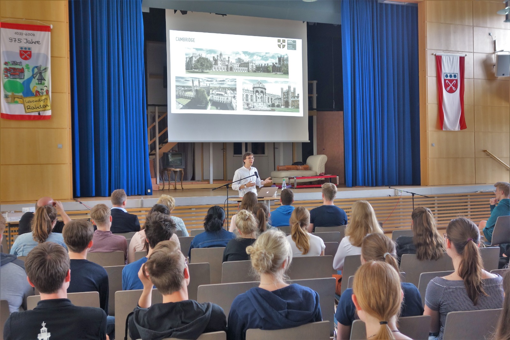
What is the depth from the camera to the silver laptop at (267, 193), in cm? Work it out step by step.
Edge pixels: (258, 192), (276, 191)
Physical size across the view ≈ 29.4 cm
Apparent size = √((276 − 258)² + (192 − 191)²) = 18 px
Focal length ≈ 400 px
Distance from the camera = focal length × physical size / apparent size = 400 × 29.4 / 18 = 653.3 cm
